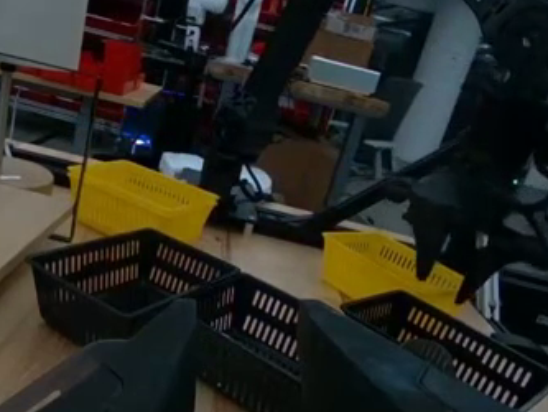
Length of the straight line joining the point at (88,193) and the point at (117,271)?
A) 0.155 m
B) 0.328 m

A

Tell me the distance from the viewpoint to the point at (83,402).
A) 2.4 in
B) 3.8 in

A

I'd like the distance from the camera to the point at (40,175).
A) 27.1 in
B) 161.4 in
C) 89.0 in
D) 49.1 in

A

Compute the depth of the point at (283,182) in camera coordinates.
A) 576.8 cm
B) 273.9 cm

B

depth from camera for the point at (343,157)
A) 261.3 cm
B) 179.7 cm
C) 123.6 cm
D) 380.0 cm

A

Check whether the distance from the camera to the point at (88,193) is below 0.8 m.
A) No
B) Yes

B

